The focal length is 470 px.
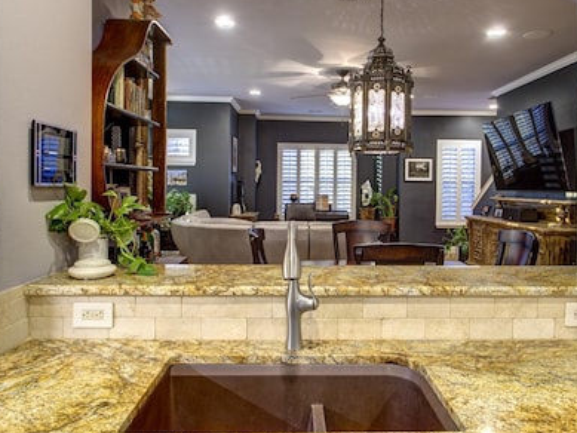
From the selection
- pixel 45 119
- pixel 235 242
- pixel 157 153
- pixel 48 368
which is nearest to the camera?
pixel 48 368

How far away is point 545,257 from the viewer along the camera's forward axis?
14.4ft

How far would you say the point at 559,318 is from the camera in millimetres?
1406

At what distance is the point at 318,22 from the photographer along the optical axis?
387 centimetres

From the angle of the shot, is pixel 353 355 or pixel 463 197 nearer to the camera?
pixel 353 355

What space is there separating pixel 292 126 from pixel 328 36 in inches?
201

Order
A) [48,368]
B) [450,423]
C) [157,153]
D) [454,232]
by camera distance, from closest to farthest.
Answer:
[450,423] < [48,368] < [157,153] < [454,232]

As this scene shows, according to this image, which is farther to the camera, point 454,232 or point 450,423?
point 454,232

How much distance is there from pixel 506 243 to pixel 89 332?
2.05m

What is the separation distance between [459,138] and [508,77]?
2.96 meters

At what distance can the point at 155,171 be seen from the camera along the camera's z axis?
2900 mm

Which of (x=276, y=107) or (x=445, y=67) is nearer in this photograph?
(x=445, y=67)

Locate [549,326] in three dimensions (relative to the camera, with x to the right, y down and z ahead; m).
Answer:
(0.80, 0.33, 1.41)

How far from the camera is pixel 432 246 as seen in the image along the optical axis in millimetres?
2312

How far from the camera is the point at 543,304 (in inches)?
55.2

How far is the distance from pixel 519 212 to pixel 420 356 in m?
4.43

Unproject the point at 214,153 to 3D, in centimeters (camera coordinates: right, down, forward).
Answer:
(-117, -102, 748)

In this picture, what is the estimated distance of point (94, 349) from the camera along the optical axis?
1359mm

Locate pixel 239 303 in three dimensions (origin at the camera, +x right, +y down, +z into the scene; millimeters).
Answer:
(-144, 257, 1432)

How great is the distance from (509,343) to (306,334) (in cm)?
61

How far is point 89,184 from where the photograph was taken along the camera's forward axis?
1839 millimetres

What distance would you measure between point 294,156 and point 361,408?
26.9 feet

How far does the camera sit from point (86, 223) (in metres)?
1.50
